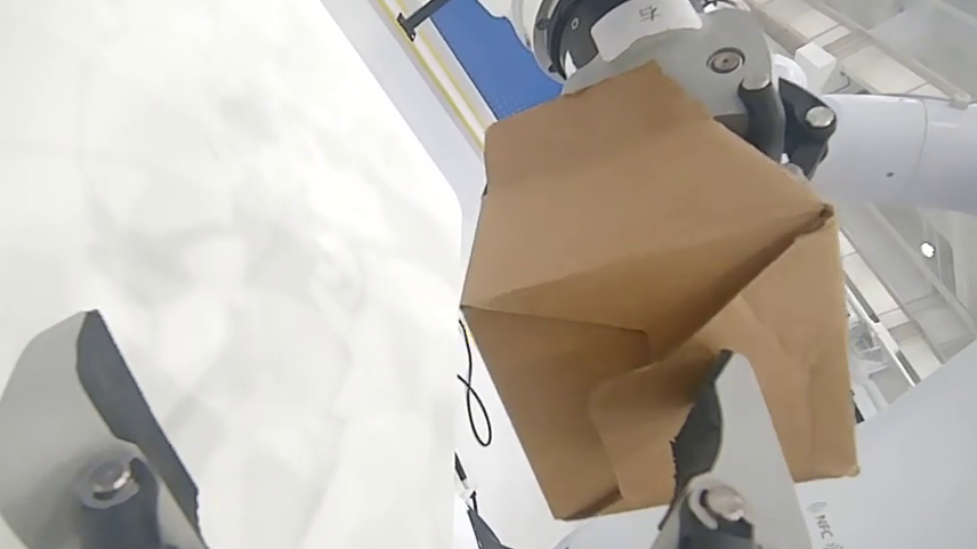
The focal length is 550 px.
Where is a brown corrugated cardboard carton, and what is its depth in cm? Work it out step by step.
Pixel: (642, 242)
Edge pixels: (465, 315), (838, 255)
Span in pixels = sqrt((838 - 465)^2 + (315 - 255)^2) = 378 px
Real span ≈ 8.0 cm
Depth = focal length * real span / span in pixels = 550 * 8.0 / 378 = 11.6 cm
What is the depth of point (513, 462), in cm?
195.4
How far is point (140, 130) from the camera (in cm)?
30.5
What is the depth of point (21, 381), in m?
0.087
